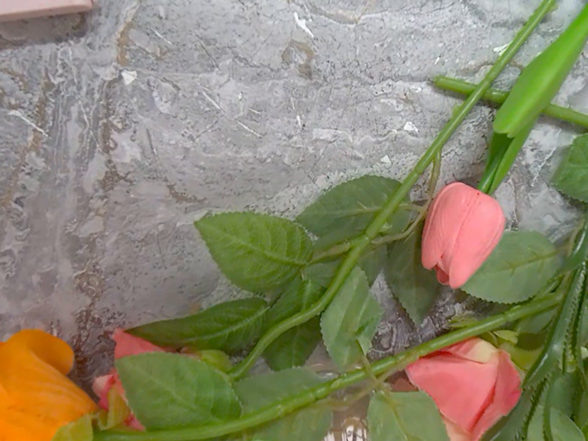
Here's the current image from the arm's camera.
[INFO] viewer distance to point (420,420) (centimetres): 20.5
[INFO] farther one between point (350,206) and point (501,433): point (350,206)
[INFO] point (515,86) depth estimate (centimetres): 21.2
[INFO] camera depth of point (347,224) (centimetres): 23.5
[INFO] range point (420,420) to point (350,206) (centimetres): 9.5
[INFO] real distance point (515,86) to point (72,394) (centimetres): 22.6
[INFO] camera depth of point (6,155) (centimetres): 22.5
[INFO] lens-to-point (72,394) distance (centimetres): 20.1
